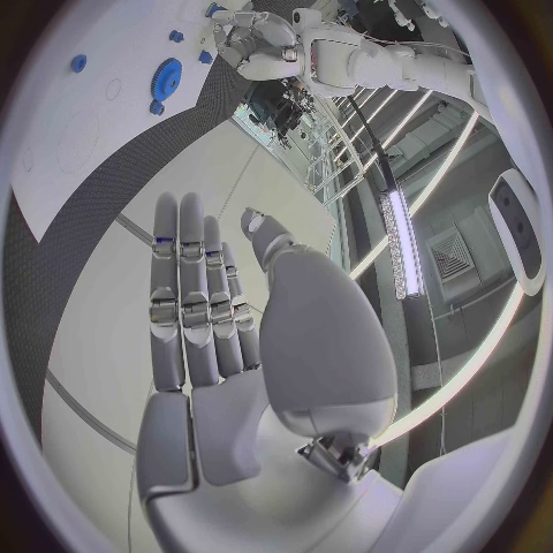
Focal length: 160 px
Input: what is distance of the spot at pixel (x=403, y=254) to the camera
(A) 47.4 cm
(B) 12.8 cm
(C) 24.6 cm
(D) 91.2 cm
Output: A
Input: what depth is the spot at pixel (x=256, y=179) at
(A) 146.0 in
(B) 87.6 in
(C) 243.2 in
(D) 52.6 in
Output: D
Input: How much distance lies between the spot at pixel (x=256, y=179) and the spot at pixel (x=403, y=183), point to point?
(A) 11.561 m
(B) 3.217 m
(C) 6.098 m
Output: B
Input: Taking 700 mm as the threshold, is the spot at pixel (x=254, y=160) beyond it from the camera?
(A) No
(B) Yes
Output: B
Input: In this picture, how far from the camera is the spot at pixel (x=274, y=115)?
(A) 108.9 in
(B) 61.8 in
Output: B
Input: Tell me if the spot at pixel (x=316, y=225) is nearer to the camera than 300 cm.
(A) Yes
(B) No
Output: A
